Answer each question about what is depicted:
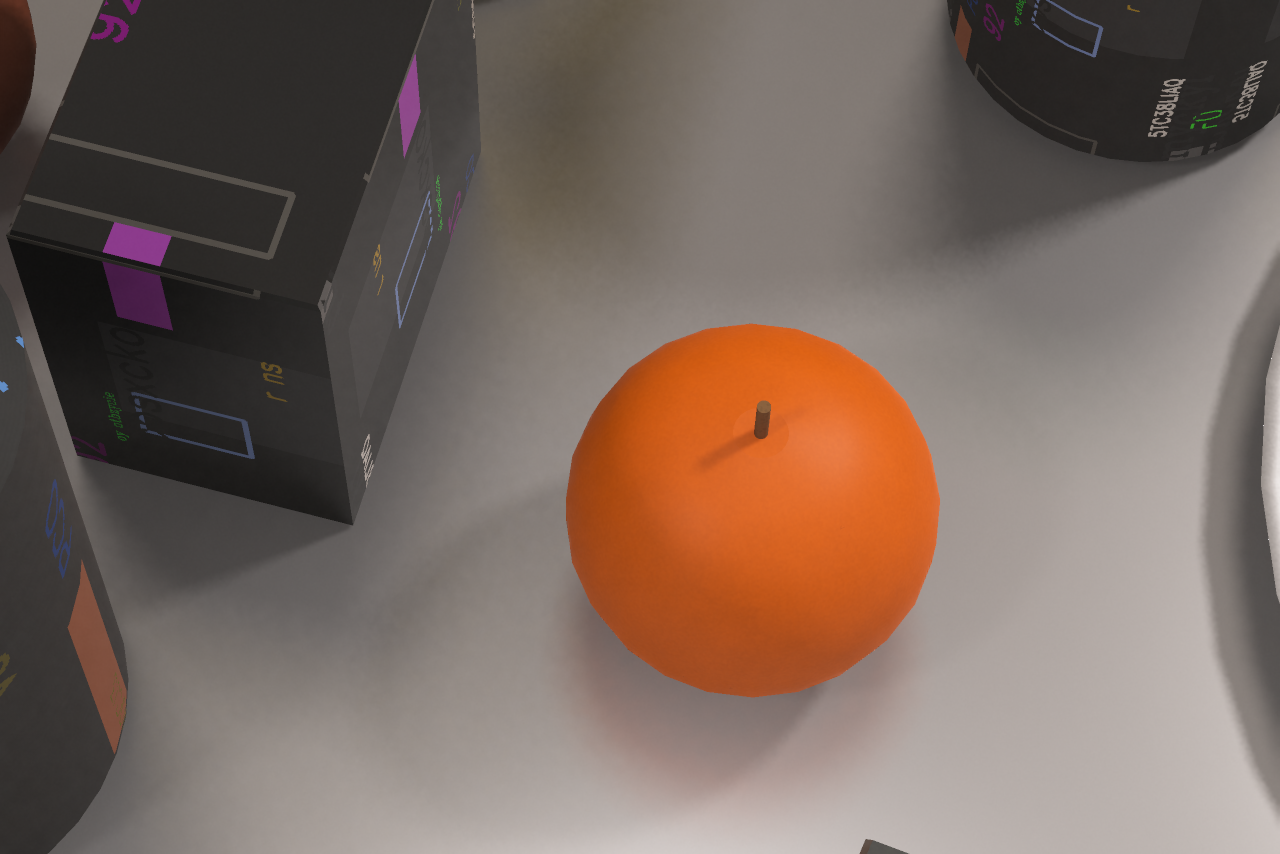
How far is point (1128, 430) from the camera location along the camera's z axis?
632 mm

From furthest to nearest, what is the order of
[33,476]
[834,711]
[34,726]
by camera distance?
1. [834,711]
2. [34,726]
3. [33,476]

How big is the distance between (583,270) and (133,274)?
12.5 centimetres

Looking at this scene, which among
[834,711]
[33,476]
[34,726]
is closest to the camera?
[33,476]

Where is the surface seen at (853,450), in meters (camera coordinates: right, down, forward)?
(0.038, 0.004, 0.561)

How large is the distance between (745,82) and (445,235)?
0.075m

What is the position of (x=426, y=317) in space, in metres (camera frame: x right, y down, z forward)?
(-0.043, -0.022, 0.641)

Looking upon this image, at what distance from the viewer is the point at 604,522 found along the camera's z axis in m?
0.567

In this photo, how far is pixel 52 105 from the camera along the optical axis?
662 millimetres

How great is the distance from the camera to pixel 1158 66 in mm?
622

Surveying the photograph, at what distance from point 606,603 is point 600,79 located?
0.141 m

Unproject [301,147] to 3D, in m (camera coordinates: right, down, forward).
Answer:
(-0.059, -0.049, 0.555)

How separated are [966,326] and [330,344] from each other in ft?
0.488

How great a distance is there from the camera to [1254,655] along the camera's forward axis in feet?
2.005

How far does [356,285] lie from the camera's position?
1.855ft

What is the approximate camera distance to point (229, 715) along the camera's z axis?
60.2 cm

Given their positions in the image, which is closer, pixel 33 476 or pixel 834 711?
pixel 33 476

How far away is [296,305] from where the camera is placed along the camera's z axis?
54.2cm

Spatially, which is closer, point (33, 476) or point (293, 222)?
point (33, 476)

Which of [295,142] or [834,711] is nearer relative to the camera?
[295,142]

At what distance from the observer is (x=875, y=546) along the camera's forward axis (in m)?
0.561

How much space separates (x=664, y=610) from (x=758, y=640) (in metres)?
0.018

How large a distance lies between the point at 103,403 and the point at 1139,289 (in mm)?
211
